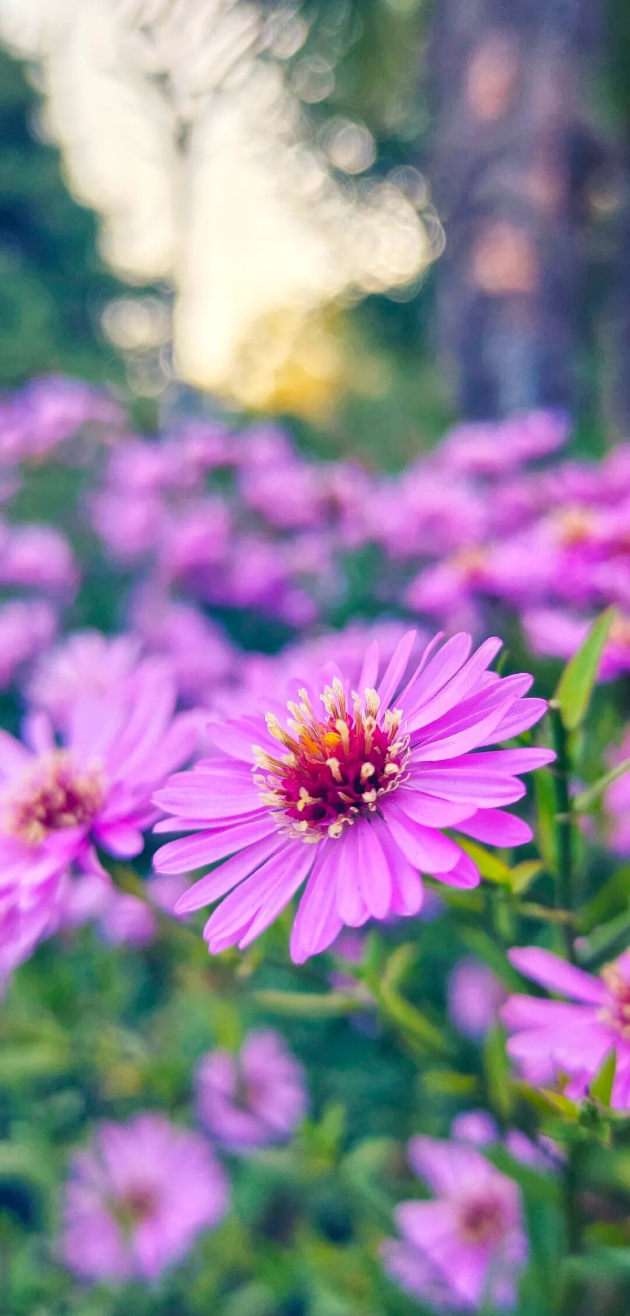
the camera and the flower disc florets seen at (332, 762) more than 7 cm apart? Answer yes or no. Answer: Yes.
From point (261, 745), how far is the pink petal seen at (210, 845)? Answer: Approx. 1.3 cm.
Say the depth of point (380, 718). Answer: Approx. 10.8 cm.
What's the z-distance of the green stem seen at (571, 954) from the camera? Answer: Approx. 10.9 cm.
